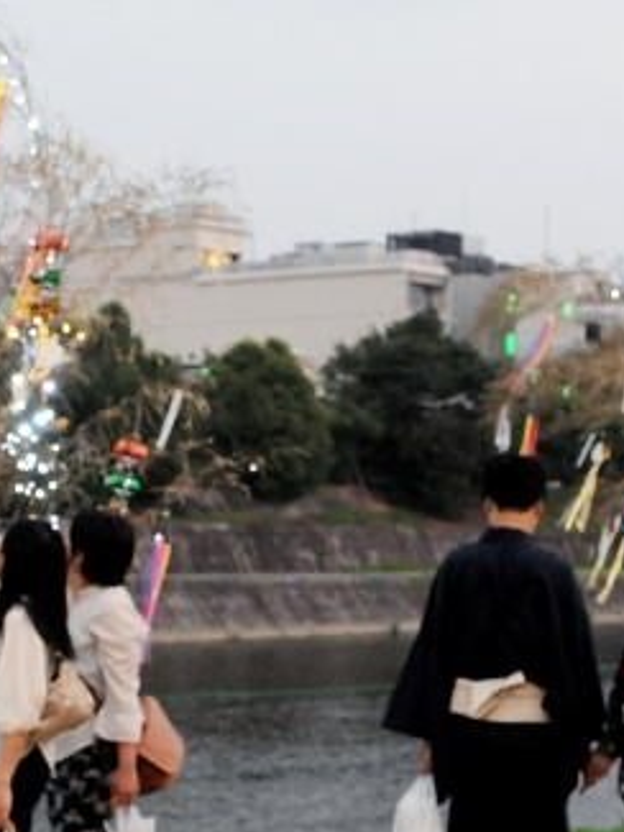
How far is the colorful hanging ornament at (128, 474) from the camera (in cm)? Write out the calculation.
Endpoints: (136, 436), (116, 508)
Actual size ~ 30.0 cm
Size in the image = sqrt((136 - 116)**2 + (508 - 436)**2) = 75 px
Focal length ~ 2150 px
Depth = focal length * actual size / size in the image = 2150 * 30.0 / 75 = 860.0 cm
